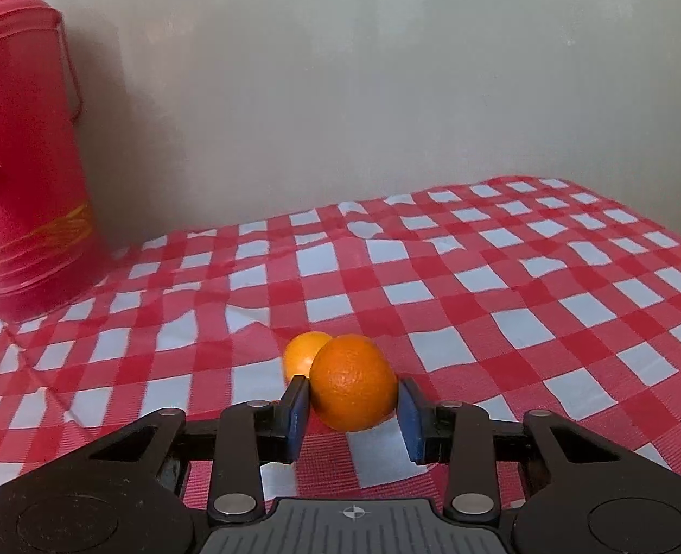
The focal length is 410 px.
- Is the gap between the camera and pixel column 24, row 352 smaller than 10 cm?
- no
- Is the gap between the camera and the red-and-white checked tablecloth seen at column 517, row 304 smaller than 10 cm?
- no
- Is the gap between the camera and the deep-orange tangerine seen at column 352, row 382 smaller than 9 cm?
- no
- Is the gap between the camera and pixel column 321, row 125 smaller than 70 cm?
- yes
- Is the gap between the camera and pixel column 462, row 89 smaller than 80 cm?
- yes
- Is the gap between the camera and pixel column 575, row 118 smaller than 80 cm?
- yes
